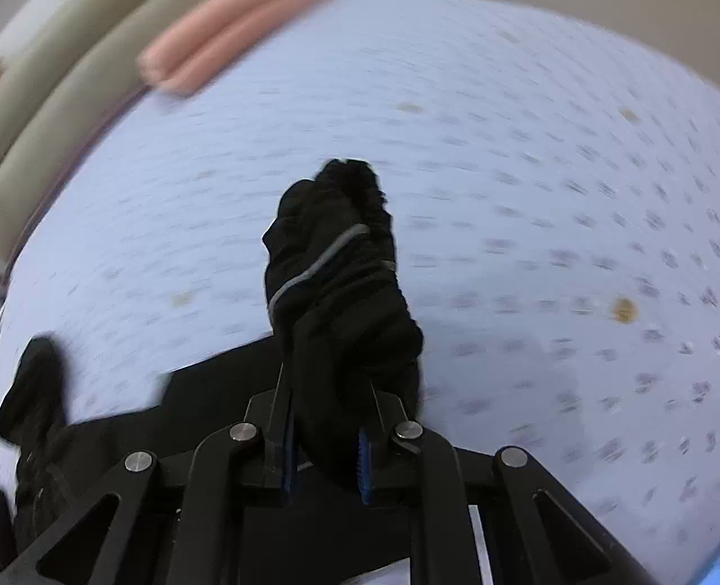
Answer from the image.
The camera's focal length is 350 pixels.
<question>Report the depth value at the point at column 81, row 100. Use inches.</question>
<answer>around 35.7 inches</answer>
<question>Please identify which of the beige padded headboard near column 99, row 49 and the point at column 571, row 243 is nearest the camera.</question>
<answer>the point at column 571, row 243</answer>
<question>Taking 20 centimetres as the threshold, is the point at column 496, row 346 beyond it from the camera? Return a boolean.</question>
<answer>true</answer>
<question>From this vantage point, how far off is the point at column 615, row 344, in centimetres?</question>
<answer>around 21.0 centimetres</answer>
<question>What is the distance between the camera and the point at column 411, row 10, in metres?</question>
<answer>around 0.561 metres</answer>
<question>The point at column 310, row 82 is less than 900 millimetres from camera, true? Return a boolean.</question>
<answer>true</answer>
